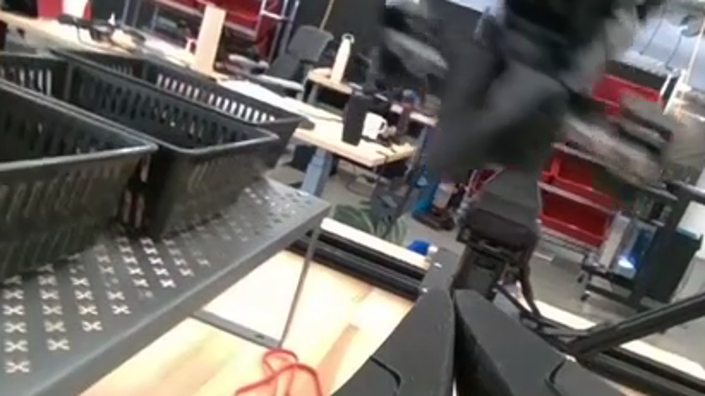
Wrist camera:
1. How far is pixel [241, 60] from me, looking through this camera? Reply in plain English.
Around 3.31 m.
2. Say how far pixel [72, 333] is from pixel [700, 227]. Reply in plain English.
4.24 m or so.
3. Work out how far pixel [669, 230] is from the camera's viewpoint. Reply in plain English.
Its depth is about 3.37 m.
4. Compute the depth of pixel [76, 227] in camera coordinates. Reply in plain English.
Close to 0.23 m.
